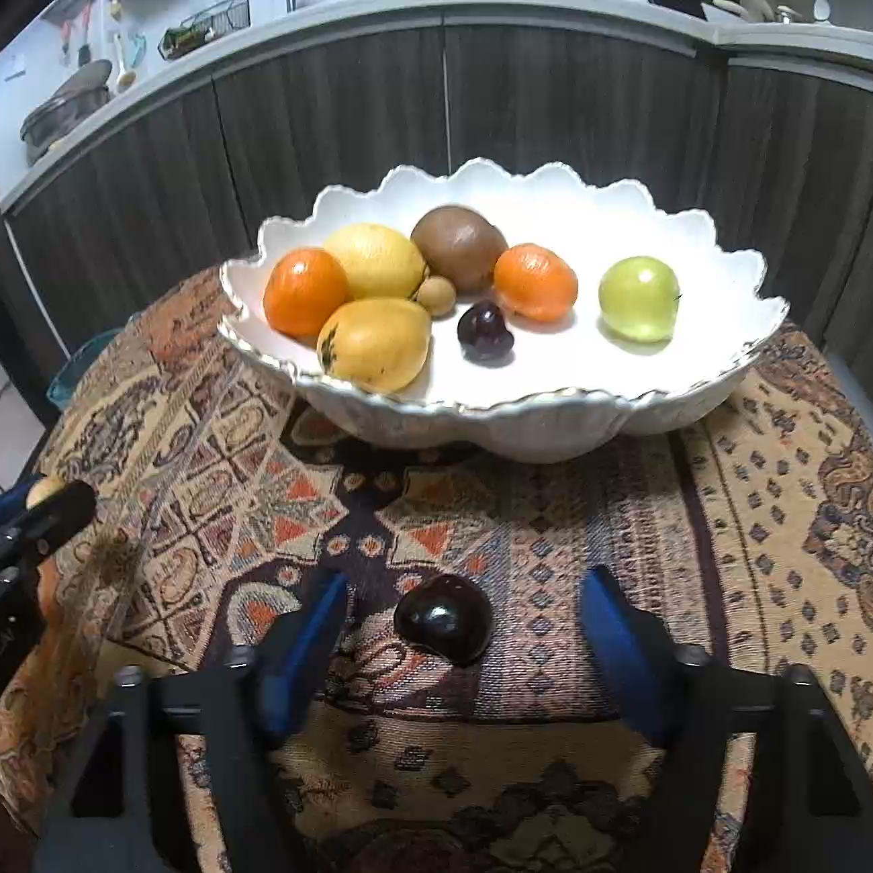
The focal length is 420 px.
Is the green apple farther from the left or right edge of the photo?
Left
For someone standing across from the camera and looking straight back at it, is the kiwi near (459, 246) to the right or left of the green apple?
Right
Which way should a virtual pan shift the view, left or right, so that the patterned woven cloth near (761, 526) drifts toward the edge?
Left
